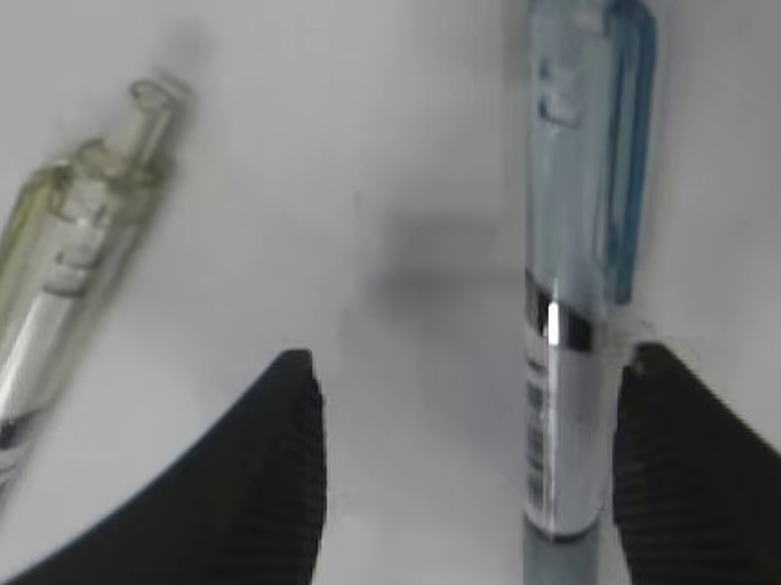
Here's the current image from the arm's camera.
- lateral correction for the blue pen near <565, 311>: Right.
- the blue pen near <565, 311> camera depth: 0.12 m.
